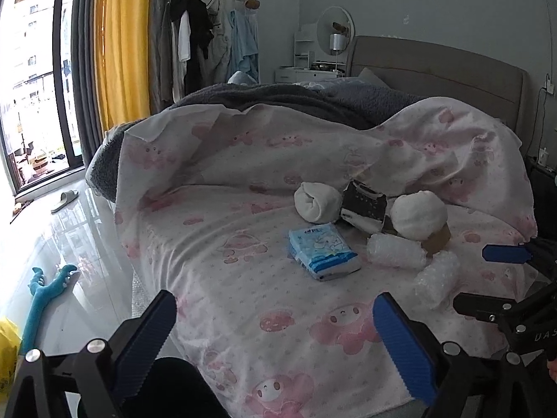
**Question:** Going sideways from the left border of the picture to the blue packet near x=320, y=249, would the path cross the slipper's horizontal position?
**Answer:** yes

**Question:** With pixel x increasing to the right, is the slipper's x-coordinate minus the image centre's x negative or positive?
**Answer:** negative

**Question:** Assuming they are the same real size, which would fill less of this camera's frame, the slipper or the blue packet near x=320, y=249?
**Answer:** the slipper

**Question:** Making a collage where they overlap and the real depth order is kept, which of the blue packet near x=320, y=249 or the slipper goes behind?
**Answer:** the slipper

